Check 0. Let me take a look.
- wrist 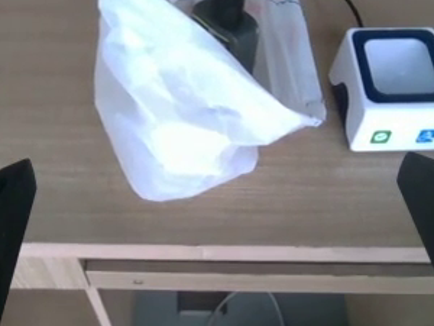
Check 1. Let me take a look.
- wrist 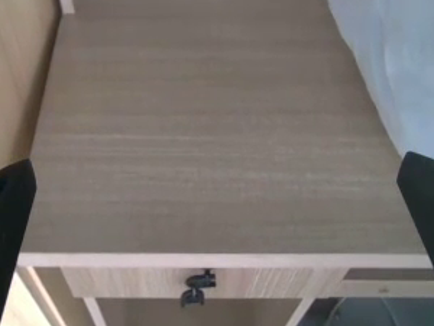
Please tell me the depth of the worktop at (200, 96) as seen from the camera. 51.9 centimetres
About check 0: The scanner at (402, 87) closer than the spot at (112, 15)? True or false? false
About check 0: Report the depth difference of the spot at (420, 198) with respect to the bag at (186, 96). -22.0 centimetres
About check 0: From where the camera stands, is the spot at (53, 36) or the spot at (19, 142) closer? the spot at (19, 142)
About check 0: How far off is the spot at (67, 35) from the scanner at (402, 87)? 37.3 centimetres
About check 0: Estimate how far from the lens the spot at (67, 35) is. 56.4 centimetres
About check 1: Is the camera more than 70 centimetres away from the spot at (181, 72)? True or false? false
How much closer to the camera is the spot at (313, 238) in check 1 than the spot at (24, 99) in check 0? 7.3 centimetres
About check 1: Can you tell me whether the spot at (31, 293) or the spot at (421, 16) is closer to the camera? the spot at (421, 16)
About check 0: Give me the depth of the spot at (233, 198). 44.6 centimetres
